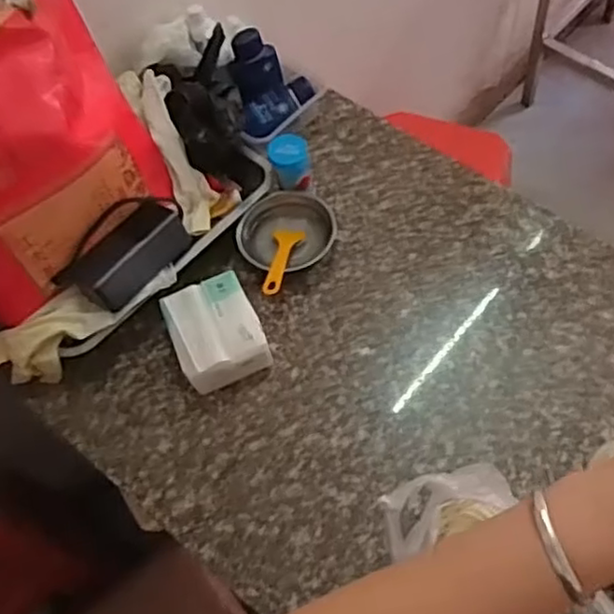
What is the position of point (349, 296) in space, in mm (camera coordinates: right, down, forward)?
(58, -12, 832)

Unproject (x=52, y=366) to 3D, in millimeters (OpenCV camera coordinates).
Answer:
(-275, 68, 785)

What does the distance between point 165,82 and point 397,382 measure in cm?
47.3

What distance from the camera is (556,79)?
1774mm

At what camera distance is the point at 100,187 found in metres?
0.746

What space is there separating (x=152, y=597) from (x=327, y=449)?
23.00 inches

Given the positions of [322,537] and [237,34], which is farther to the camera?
[237,34]

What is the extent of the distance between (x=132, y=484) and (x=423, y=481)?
0.369 m

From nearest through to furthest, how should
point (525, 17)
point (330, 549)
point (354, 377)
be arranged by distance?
point (330, 549)
point (354, 377)
point (525, 17)

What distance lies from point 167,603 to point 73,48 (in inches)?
33.86

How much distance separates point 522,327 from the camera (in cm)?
78.7

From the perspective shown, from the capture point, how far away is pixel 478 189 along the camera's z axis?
875mm

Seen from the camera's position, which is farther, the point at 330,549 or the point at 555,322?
the point at 555,322

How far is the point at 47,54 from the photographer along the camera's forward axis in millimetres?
673

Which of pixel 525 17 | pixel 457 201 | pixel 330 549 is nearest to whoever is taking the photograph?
pixel 330 549

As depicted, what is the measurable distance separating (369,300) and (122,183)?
0.310 meters

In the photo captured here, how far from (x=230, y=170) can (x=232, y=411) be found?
0.327 meters

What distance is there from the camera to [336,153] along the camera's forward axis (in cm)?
94.0

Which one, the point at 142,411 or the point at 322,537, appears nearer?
the point at 322,537

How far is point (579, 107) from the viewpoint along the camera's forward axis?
5.849 feet

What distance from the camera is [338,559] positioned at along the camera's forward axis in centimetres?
68.1

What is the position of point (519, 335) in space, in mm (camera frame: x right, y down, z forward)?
(261, 35, 783)

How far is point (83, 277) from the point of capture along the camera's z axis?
2.561 ft
